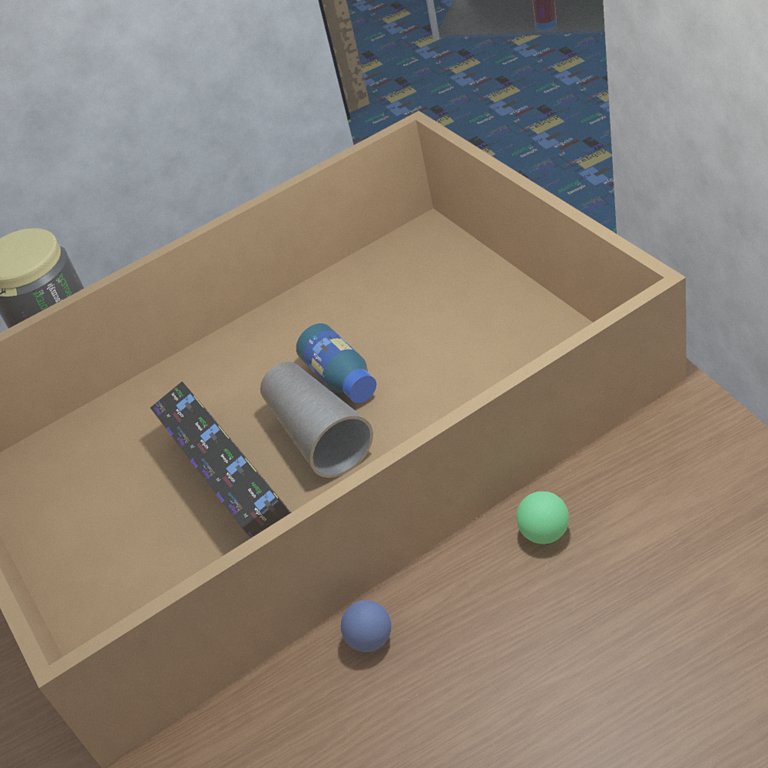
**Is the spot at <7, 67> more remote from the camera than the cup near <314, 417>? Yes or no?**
Yes

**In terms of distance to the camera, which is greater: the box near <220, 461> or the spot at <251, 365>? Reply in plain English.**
The spot at <251, 365>, I'd say.

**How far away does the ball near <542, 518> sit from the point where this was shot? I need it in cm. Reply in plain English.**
Approximately 89.7cm.

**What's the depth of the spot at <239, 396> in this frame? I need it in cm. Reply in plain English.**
I'd estimate 111.8cm.

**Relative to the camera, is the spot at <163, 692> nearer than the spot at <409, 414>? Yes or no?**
Yes

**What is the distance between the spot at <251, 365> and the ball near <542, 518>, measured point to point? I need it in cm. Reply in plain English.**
38.3cm

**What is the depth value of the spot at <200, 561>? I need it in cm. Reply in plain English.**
Roughly 97.9cm from the viewpoint.

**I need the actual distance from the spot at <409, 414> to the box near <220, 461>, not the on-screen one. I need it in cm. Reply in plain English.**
It's about 18.6cm.

